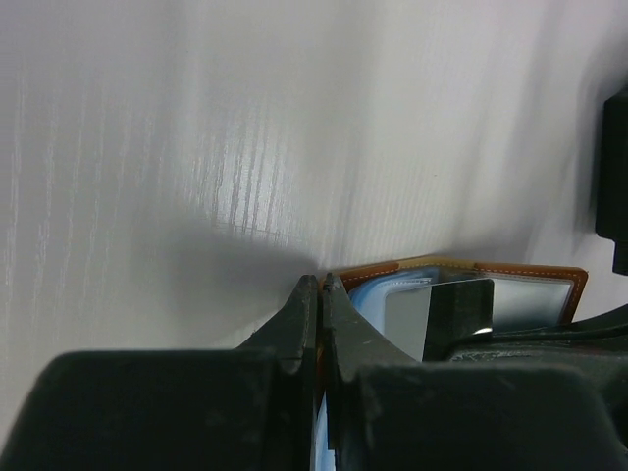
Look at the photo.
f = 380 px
Is point <607, 99> located more distant from the camera compared to point <528, 281>?
Yes
Is point <235, 37> located more distant from the camera compared to point <470, 334>?
No
Is point <359, 199> located more distant from the camera compared to point <585, 194>?
No
Point <573, 243> — depth? Measure in inches. Digits only.
10.6
Please determine how far apart point <528, 281> and point <359, 199> are. Measure in inches. Digits only.
3.8
